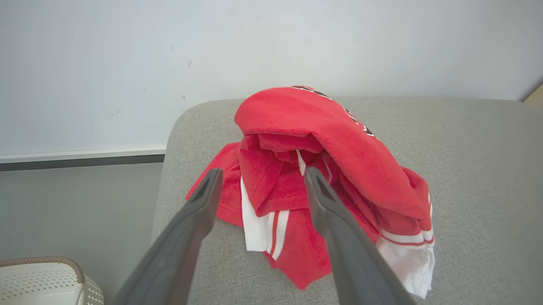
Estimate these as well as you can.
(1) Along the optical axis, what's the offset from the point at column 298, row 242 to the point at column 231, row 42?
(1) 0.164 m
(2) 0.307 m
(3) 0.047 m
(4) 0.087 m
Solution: 2
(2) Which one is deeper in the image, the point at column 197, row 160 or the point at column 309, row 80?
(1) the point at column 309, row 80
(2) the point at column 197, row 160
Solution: 1
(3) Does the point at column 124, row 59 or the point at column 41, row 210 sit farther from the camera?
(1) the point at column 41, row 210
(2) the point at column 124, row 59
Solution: 1
